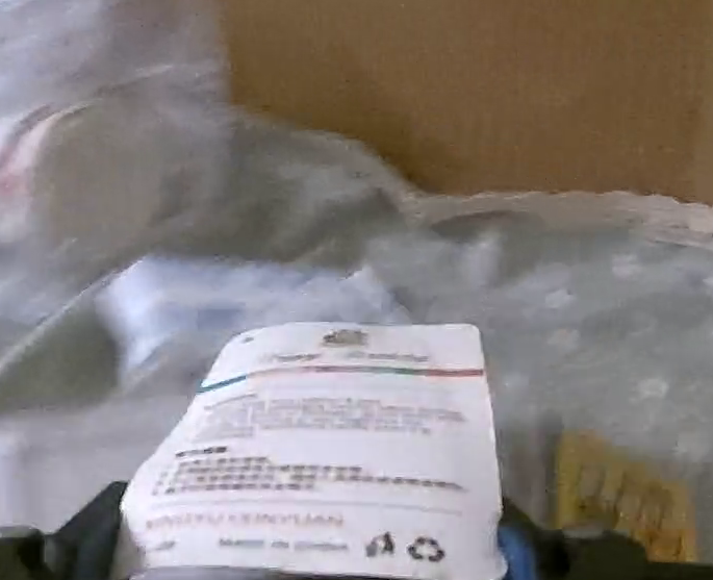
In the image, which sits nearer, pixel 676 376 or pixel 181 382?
pixel 181 382

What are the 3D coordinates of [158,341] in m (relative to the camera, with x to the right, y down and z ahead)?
(-0.062, 0.016, 0.238)

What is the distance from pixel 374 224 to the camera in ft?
1.17

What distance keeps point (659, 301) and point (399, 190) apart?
0.13 m

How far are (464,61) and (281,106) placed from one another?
0.330 ft

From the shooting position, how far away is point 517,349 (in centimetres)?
28.2

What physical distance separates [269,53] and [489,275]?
0.15 metres

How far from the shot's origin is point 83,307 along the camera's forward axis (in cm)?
28.2

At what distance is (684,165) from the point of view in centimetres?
31.0

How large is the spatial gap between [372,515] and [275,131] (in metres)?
0.29

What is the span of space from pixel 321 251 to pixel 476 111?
0.313 feet

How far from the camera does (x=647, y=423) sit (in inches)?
9.57

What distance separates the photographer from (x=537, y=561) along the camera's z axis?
0.311 ft

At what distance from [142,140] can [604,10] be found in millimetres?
211

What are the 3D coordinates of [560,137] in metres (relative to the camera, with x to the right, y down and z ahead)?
(0.091, -0.068, 0.330)

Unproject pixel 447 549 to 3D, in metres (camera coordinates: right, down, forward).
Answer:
(0.013, 0.037, 0.105)

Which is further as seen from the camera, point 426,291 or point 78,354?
point 426,291

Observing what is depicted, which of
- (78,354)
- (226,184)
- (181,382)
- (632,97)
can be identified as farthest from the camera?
(226,184)

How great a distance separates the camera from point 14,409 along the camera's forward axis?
0.764 feet

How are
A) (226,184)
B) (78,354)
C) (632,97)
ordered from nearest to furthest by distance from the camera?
(78,354), (632,97), (226,184)

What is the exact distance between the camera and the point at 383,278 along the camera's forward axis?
329 millimetres

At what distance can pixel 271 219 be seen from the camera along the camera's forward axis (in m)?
0.36
